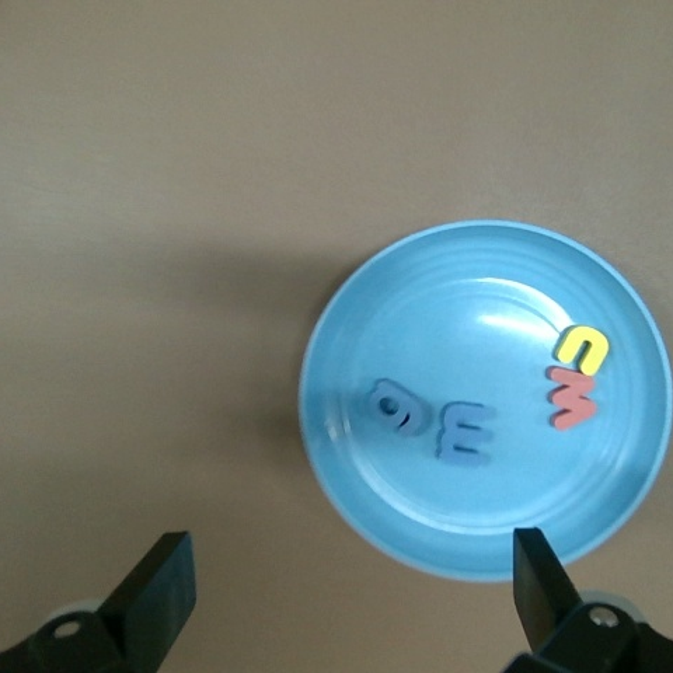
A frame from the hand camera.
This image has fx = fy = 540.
The arm's lateral step to align the jaws with the round shallow blue plate at [488, 386] is 67 mm right.
Getting the TCP in line with the small yellow arch-shaped toy letter at [578, 335] takes 113 mm right and 46 mm up.
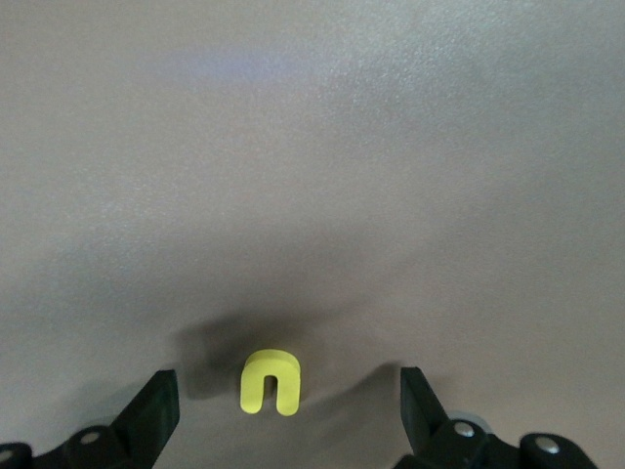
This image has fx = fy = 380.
The arm's lateral step to align the jaws with the small yellow arch-shaped toy letter at [264, 363] is 9 mm left.
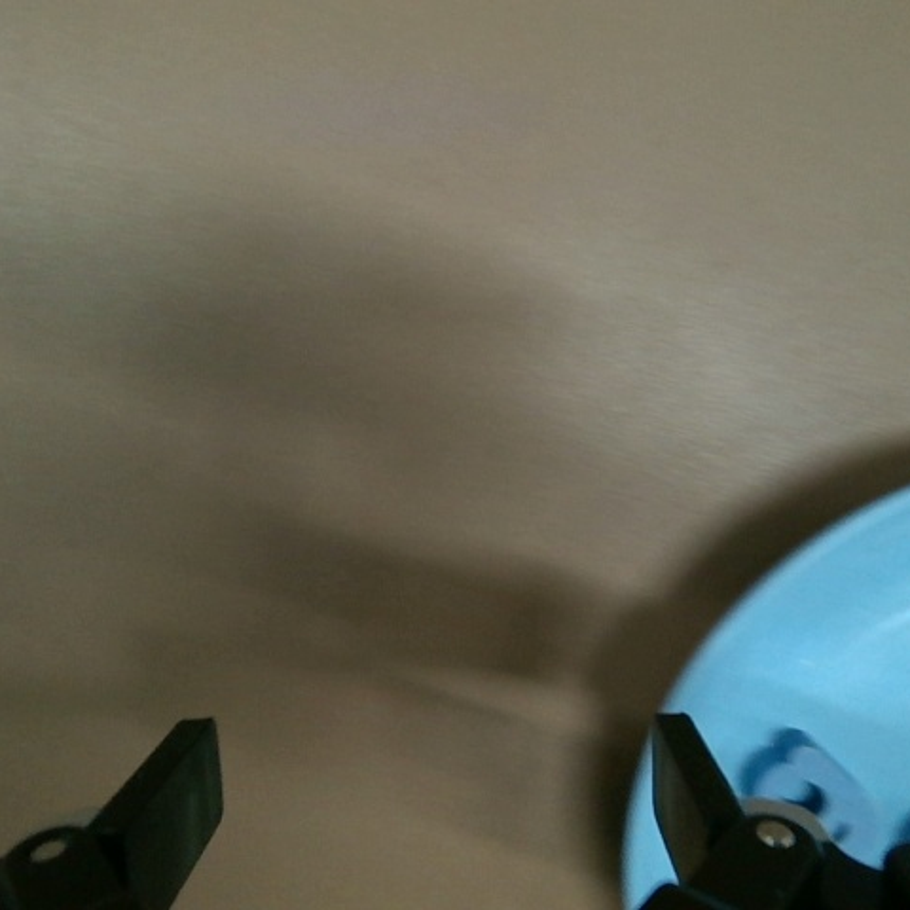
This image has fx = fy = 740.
The arm's lateral step to align the jaws with the round shallow blue plate at [891, 687] is 113 mm right.
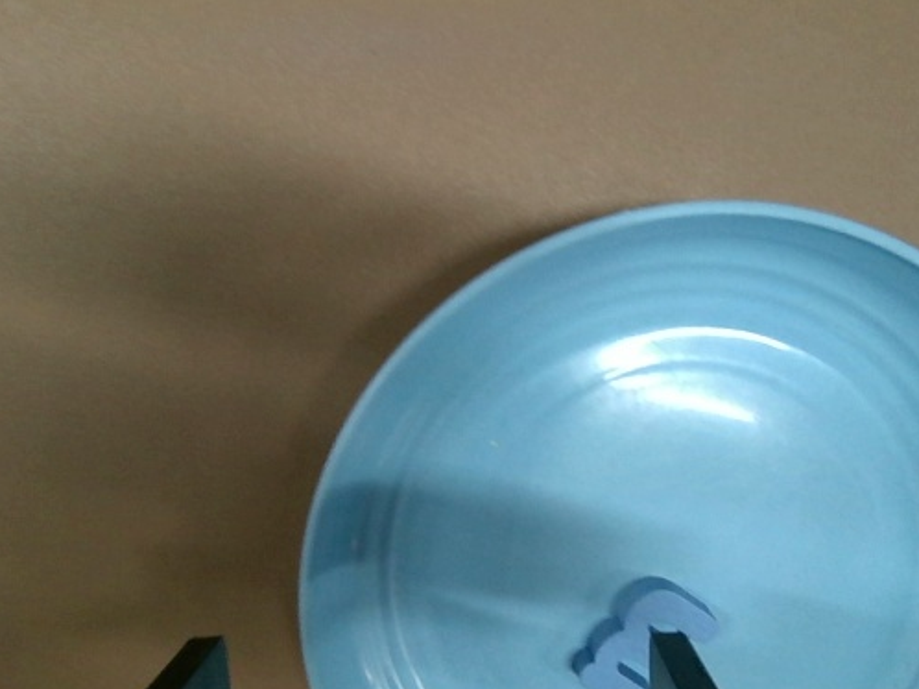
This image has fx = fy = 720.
The arm's lateral step to align the jaws with the blue plate at [755, 407] is 80 mm right.
